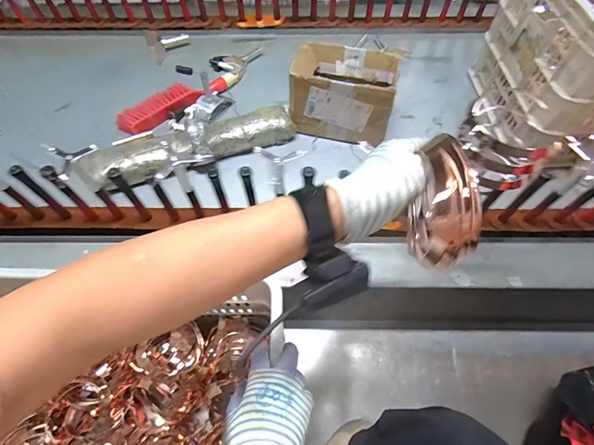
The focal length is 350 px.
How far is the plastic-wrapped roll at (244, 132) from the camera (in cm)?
74.9
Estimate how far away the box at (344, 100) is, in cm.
74.4
